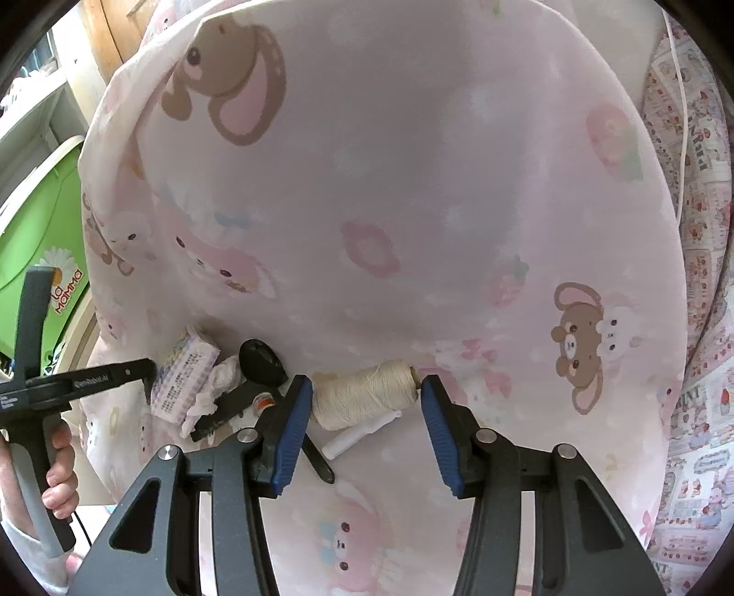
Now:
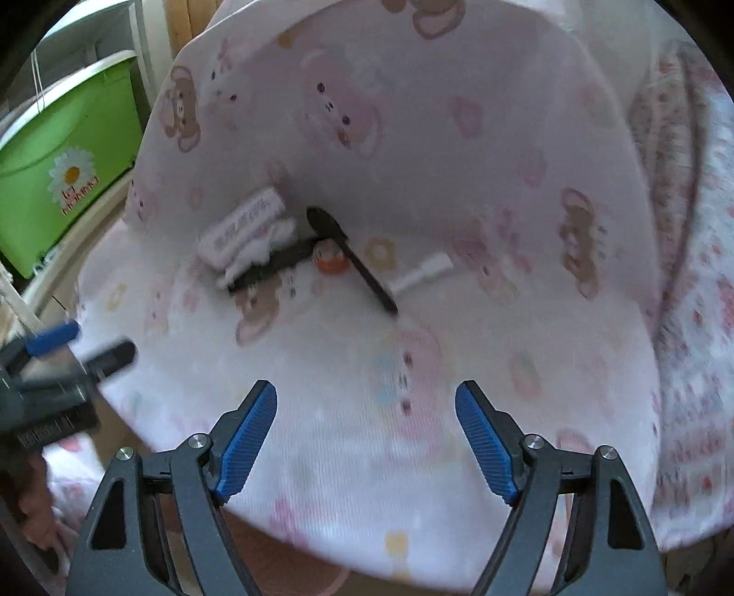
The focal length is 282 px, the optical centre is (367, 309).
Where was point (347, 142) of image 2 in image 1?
[243, 289]
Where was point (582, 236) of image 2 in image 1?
[585, 334]
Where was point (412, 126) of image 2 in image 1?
[301, 271]
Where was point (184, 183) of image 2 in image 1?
[137, 307]
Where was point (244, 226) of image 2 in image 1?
[183, 384]
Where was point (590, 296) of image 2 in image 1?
[588, 408]
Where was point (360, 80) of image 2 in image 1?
[209, 227]
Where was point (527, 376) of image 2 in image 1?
hidden
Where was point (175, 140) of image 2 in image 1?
[115, 265]
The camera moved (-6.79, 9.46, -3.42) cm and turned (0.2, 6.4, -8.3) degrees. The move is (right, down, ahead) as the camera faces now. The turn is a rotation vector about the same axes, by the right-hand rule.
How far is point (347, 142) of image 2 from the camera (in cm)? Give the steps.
Match in image 1: (243, 289)
Lens distortion: too large to triangulate
Depth by eye ≈ 16.9 cm
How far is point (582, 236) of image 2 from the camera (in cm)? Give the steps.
Match in image 1: (585, 334)
Lens distortion: too large to triangulate
Depth by eye ≈ 18.0 cm
